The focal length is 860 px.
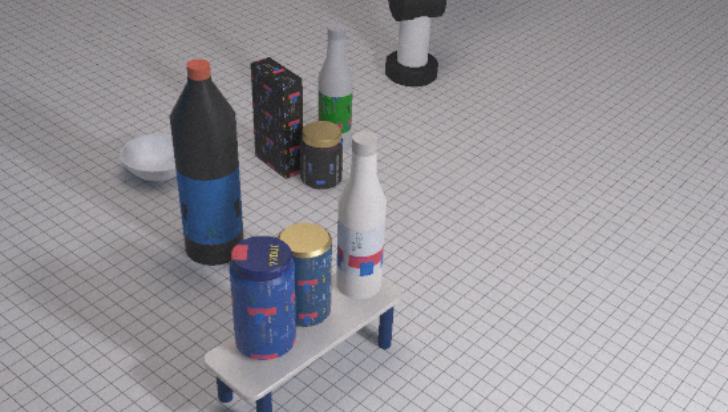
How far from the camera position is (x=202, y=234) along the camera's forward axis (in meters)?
1.277

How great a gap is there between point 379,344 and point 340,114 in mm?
495

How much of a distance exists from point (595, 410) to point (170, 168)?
0.821 metres

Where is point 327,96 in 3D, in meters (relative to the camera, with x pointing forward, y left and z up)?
(1.505, 0.062, 0.189)

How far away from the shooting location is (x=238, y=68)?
181.2 centimetres

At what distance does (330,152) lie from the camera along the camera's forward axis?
1430mm

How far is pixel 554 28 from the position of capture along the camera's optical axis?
6.718 feet

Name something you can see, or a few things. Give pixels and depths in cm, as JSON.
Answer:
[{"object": "can", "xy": [310, 271], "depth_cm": 103.2}, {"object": "bottle", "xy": [362, 223], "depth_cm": 106.1}, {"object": "bowl", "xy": [150, 157], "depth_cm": 152.2}]

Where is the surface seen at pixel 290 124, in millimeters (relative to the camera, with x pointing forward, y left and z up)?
(1440, 121, 135)

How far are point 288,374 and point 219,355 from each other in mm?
89

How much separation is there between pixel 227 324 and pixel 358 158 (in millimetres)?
341

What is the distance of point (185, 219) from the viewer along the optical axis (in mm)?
1280

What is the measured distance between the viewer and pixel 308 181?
4.817 ft

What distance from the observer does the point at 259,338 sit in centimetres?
101.5

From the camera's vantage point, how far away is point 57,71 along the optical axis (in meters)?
1.768
